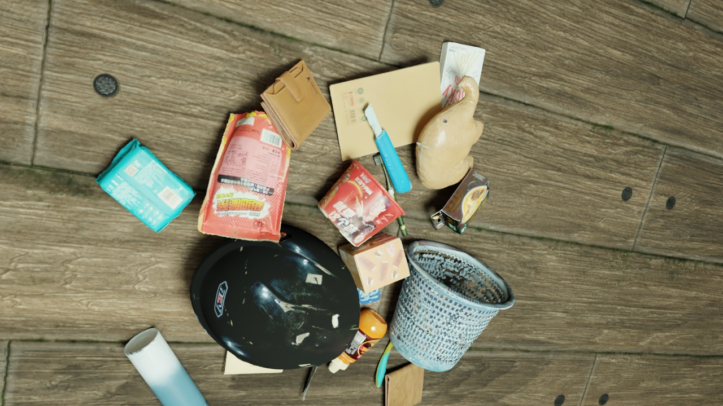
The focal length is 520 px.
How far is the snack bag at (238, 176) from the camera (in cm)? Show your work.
Opposite edges: (253, 111), (238, 239)
True span across the view ≈ 20.8 cm
Span in pixels = √((253 − 238)² + (239 − 111)²) = 129 px
Distance from the camera = focal length × true span ÷ span in pixels = 520 × 20.8 ÷ 129 = 83.8 cm
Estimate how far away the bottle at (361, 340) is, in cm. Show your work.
Opposite edges: (372, 309), (334, 373)
True span across the view ≈ 15.2 cm
Span in pixels = √((372 − 334)² + (373 − 309)²) = 74 px
Distance from the camera = focal length × true span ÷ span in pixels = 520 × 15.2 ÷ 74 = 106.8 cm
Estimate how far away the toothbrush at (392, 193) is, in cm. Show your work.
Opposite edges: (376, 153), (407, 236)
True span across the view ≈ 17.5 cm
Span in pixels = √((407 − 376)² + (236 − 153)²) = 89 px
Distance from the camera = focal length × true span ÷ span in pixels = 520 × 17.5 ÷ 89 = 102.2 cm
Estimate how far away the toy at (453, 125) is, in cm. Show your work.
Opposite edges: (479, 91), (416, 171)
True span across the view ≈ 19.0 cm
Span in pixels = √((479 − 416)² + (171 − 91)²) = 102 px
Distance from the camera = focal length × true span ÷ span in pixels = 520 × 19.0 ÷ 102 = 96.9 cm
